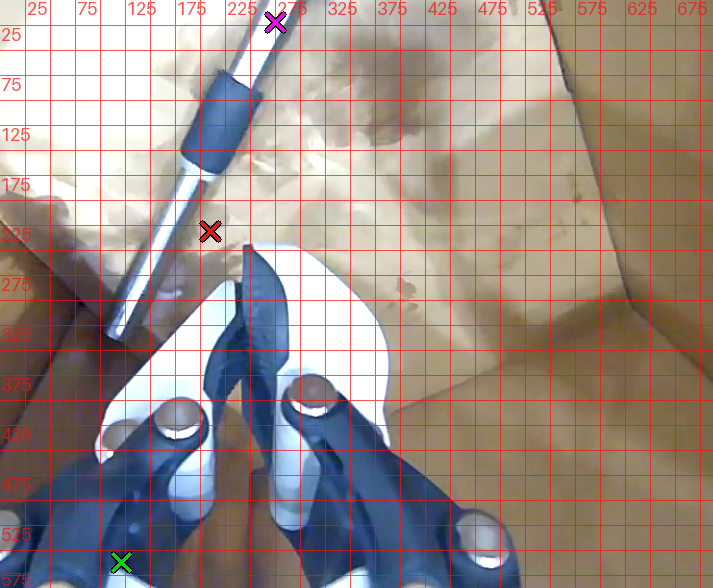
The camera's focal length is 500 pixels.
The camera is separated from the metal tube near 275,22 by 15.6 centimetres.
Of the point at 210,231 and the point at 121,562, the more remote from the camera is the point at 210,231.
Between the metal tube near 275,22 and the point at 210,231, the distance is 9.0 centimetres.
